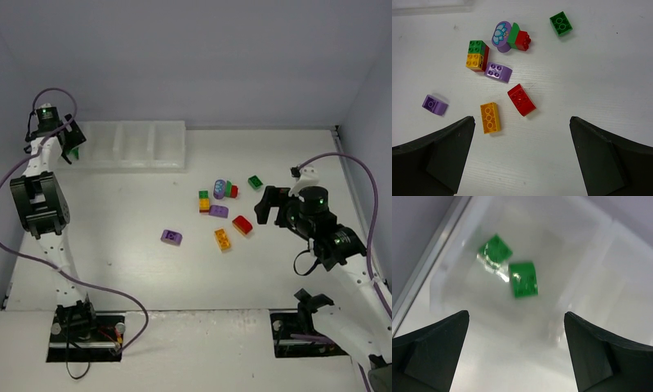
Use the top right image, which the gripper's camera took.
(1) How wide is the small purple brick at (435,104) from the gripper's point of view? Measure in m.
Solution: 0.034 m
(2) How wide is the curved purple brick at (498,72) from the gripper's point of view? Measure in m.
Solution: 0.031 m
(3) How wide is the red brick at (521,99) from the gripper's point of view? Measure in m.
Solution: 0.032 m
